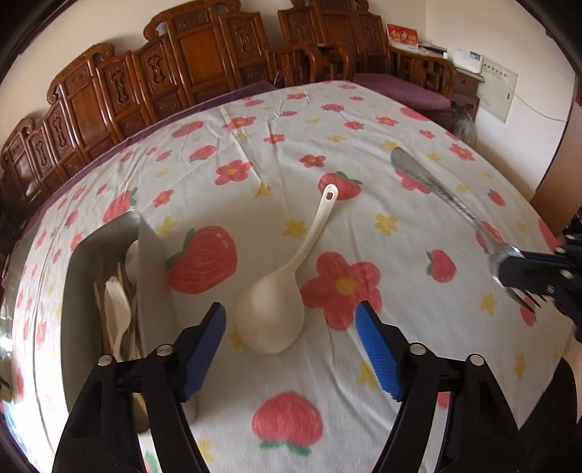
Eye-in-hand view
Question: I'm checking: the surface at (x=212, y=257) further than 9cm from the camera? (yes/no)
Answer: Yes

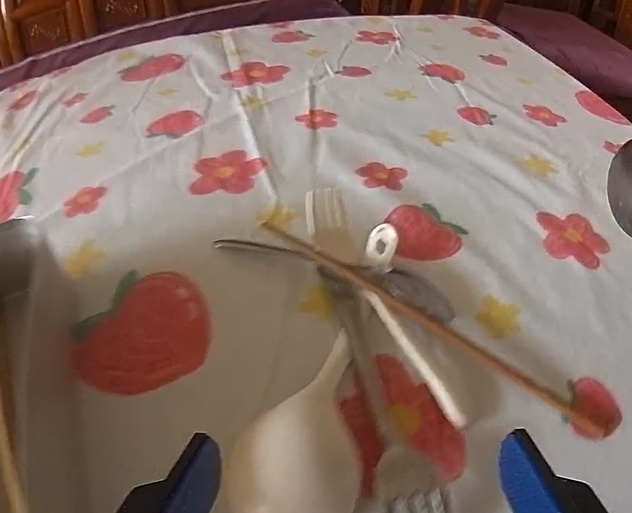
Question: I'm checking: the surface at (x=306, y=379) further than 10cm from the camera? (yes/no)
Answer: Yes

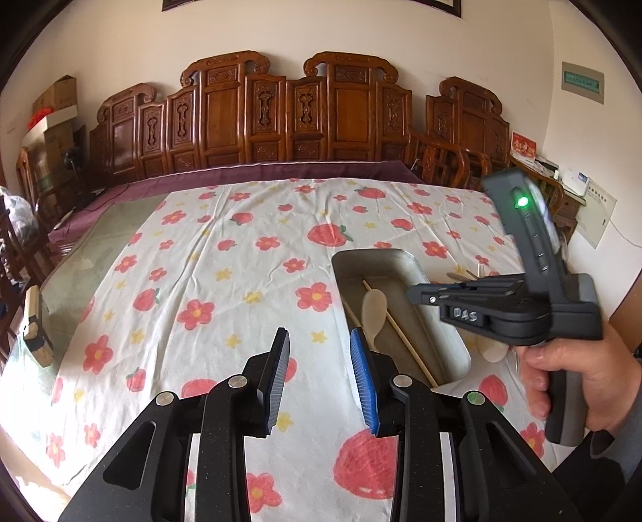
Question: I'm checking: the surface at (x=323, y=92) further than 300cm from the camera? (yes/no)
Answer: No

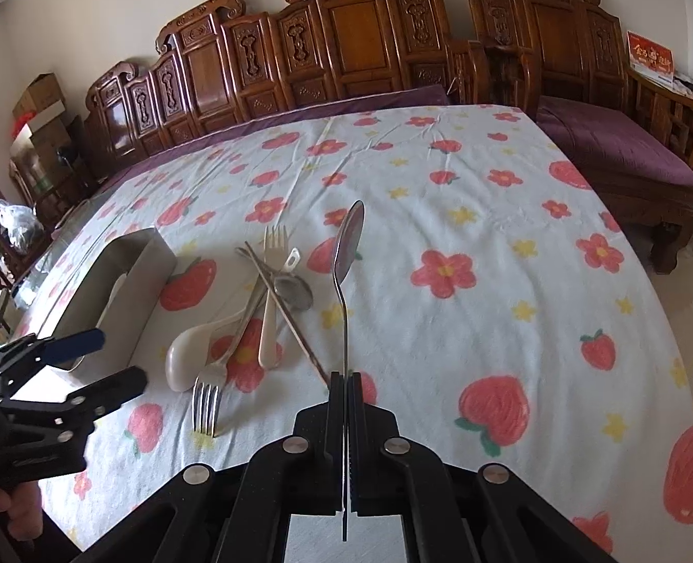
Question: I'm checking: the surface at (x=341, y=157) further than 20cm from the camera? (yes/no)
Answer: Yes

